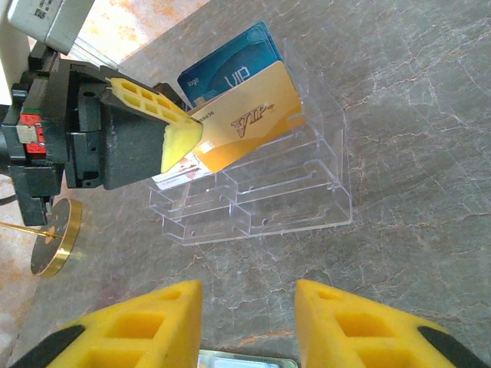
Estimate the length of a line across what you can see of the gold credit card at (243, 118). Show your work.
Physical span ≈ 4.8 cm
Endpoints: (228, 91), (259, 146)
Apparent span = sqrt((259 - 228)^2 + (146 - 91)^2) = 63 px
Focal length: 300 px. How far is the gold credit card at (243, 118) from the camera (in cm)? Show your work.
Distance from the camera = focal length * physical span / apparent span = 300 * 4.8 / 63 = 22.9 cm
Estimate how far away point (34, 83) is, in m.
0.150
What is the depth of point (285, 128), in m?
0.224
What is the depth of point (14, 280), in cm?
61.9
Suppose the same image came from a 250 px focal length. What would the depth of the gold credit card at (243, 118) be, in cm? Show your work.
Distance from the camera = focal length * physical span / apparent span = 250 * 4.8 / 63 = 19.0 cm
